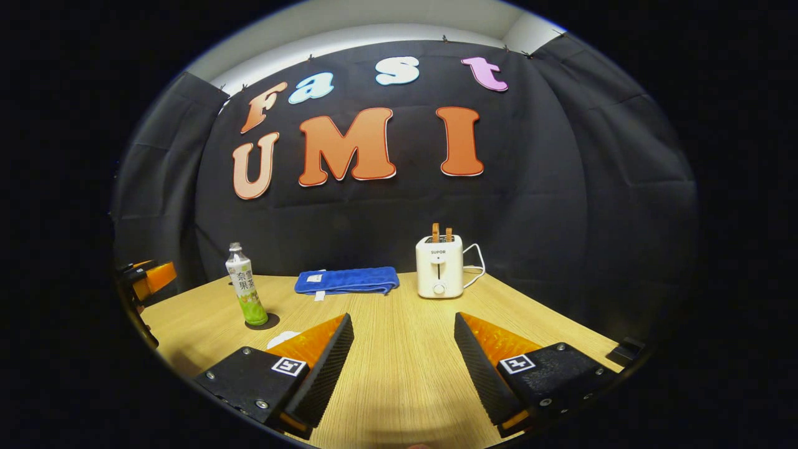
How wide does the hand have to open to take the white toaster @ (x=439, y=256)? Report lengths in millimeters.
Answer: Around 117 millimeters across.
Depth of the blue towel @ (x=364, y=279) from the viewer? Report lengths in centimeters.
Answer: Its depth is about 63.1 centimeters.
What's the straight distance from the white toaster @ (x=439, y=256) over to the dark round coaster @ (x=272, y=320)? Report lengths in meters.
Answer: About 0.445 meters, straight-line.
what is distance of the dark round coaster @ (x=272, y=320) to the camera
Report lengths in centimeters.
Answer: 35.3 centimeters.
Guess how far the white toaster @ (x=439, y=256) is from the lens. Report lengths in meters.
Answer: 0.471 meters or so.
